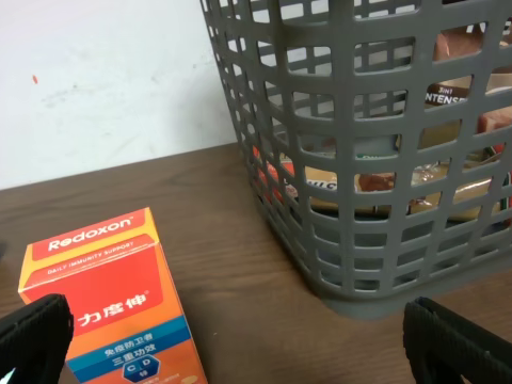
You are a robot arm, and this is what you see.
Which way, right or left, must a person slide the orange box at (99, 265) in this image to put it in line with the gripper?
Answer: right
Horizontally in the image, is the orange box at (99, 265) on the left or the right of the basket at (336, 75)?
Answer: left
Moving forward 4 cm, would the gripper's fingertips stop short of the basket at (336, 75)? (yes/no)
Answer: yes
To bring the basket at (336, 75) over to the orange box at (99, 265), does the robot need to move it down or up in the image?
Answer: down
